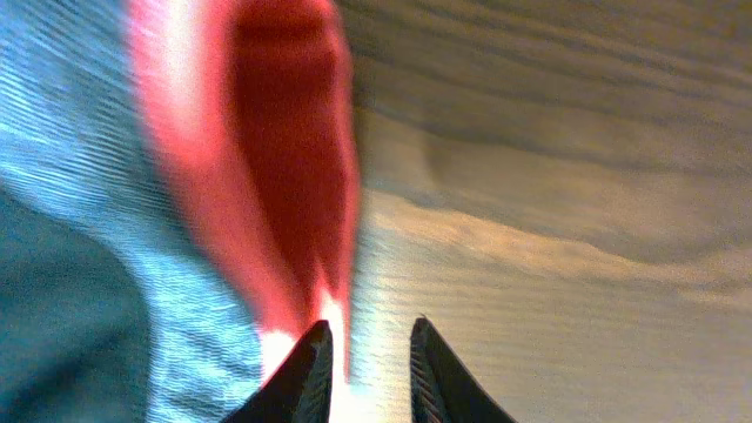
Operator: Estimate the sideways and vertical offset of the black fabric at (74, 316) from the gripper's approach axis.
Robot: Left 0.108 meters / down 0.021 meters.
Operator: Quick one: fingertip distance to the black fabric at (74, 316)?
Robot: Around 0.116 meters.
